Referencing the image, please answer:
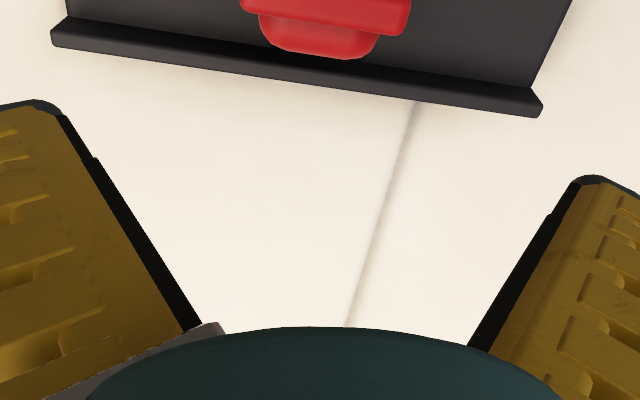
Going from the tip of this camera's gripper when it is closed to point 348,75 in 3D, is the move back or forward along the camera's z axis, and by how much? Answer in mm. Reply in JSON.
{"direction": "forward", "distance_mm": 95}

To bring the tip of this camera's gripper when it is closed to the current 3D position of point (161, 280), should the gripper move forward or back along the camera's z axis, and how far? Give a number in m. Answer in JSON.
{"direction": "back", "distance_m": 0.046}

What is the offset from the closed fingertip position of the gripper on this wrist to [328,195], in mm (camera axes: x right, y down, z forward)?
(5, 0, 172)

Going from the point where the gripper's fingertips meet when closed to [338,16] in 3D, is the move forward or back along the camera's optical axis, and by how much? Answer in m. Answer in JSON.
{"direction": "forward", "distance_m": 0.035}

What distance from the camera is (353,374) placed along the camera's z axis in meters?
0.042

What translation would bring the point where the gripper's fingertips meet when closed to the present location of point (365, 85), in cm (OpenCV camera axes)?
(2.0, -4.9, 9.7)

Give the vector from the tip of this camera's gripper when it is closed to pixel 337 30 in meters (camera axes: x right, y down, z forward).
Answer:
(0.005, -0.055, 0.043)

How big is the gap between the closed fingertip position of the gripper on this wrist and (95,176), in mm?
52

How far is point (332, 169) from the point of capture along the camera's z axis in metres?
0.278

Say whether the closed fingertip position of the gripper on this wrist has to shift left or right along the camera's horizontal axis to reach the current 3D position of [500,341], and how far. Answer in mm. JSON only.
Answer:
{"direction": "right", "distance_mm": 27}

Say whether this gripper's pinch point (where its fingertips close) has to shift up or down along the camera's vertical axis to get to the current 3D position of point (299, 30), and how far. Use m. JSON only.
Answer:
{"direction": "up", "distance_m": 0.055}

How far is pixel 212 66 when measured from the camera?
0.688ft

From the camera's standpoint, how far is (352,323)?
0.392 meters

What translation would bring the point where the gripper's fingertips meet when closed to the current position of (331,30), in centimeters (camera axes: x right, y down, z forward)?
(0.3, -5.5, 4.3)

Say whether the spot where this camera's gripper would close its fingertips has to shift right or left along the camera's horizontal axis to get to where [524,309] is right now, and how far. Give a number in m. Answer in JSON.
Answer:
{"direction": "right", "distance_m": 0.032}

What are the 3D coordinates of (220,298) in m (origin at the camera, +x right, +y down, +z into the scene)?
(-0.072, 0.071, 0.349)

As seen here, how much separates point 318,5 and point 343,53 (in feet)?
0.071

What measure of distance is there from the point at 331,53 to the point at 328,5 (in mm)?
21

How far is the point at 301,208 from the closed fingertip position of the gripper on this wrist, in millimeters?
178

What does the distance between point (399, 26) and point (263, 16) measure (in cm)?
4.6
